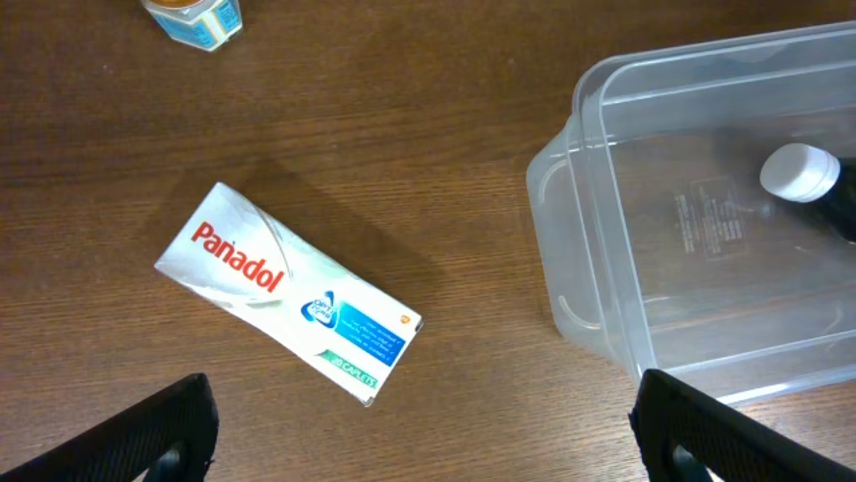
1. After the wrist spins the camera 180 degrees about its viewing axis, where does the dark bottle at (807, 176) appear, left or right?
Left.
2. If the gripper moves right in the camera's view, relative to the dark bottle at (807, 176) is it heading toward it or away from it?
Toward it.
